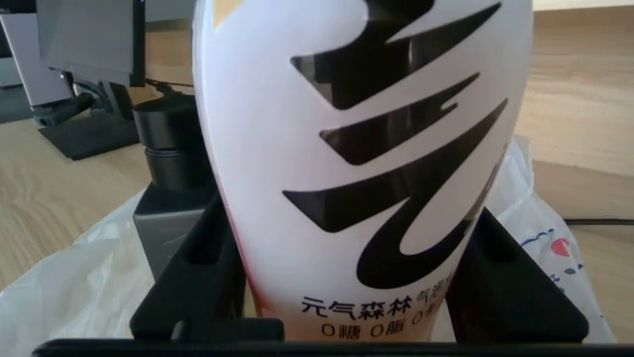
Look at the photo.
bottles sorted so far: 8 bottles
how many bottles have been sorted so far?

8 bottles

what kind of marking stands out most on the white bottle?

a big black brushstroke-style character

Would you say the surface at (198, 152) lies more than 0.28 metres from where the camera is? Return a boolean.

False

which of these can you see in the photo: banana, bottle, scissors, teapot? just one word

bottle

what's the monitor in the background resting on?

the monitor is standing on the wooden table.

